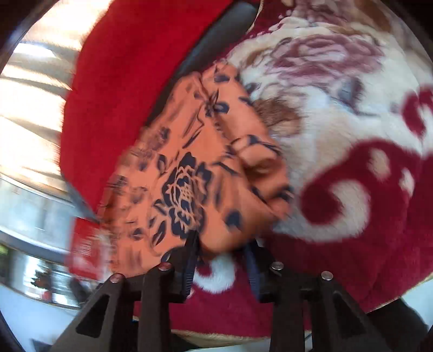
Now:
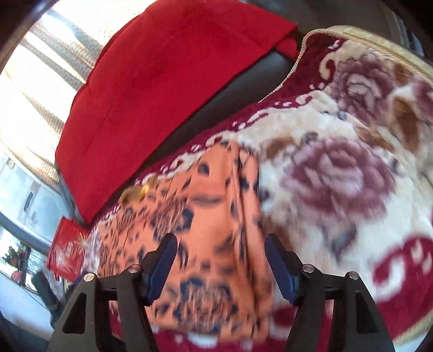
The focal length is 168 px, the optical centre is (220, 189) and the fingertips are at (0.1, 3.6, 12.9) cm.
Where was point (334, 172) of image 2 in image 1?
[315, 51]
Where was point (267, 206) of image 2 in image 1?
[256, 92]
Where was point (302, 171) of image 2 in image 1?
[282, 58]
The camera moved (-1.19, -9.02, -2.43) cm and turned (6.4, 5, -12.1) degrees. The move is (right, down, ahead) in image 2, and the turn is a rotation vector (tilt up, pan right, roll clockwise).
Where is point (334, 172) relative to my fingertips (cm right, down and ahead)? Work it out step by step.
Same point in image 1: (315, 51)
Lens distortion: too large to triangulate
Estimated depth ~ 15.1 cm
Right of the camera ~ 12.5 cm
Down from the camera ~ -1.8 cm
From the fingertips = (right, down, depth) - fingertips = (12.5, -1.8, 15.1) - (0.1, 3.6, 12.9) = (12.4, -5.4, 2.2) cm
Between the fingers? no
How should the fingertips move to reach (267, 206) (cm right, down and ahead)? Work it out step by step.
Same point in image 1: (256, 92)
Lens distortion: too large to triangulate
Estimated depth ~ 18.2 cm
Right of the camera ~ 5.3 cm
Down from the camera ~ 1.9 cm
From the fingertips = (right, down, depth) - fingertips = (5.3, 1.9, 18.2) - (0.1, 3.6, 12.9) = (5.2, -1.7, 5.3) cm
Between the fingers? no
